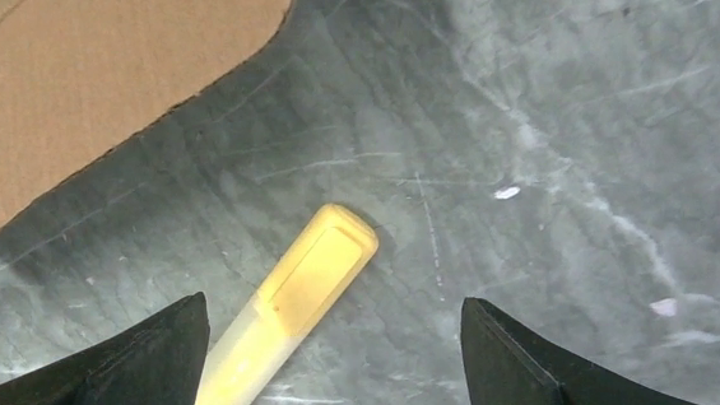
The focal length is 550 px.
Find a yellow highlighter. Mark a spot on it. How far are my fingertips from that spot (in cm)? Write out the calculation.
Where the fingertips would meet: pixel (333, 311), depth ≈ 14.9 cm
Yellow highlighter: pixel (335, 245), depth ≈ 18.1 cm
Forward = object depth - fingertip depth = 18.1 - 14.9 = 3.2 cm
Right of the fingertips ≈ -0.1 cm
Down from the fingertips ≈ -1.8 cm
Distance = sqrt(forward^2 + right^2 + down^2) = sqrt(3.2^2 + (-0.1)^2 + (-1.8)^2) = 3.7 cm
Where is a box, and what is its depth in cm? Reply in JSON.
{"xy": [5, 50], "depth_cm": 14.0}
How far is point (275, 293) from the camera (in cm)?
18.8
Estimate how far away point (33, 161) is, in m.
0.12
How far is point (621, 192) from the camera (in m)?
0.19
